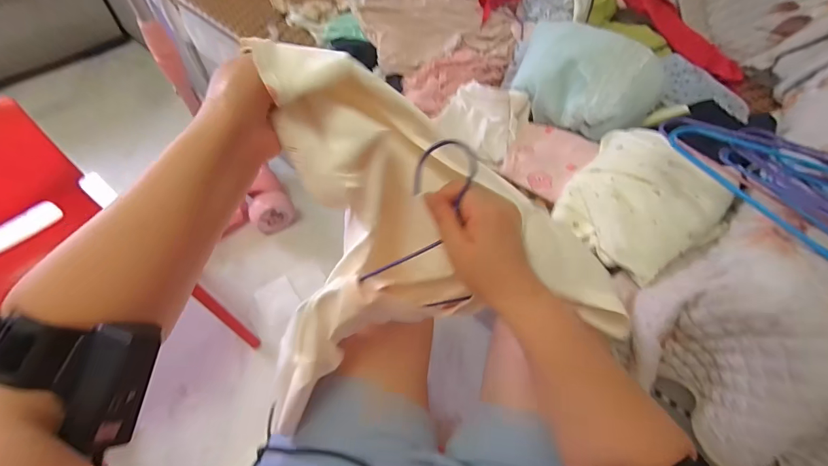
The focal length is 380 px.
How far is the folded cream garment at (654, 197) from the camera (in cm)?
55.0
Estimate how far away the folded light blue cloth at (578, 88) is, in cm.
68.0
